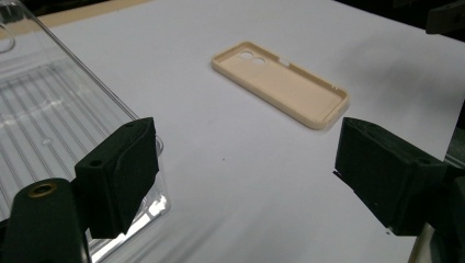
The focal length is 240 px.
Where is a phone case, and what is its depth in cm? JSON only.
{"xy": [310, 100], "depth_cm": 29.0}
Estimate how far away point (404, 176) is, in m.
0.07
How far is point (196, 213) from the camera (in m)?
0.18
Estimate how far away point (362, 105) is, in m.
0.29
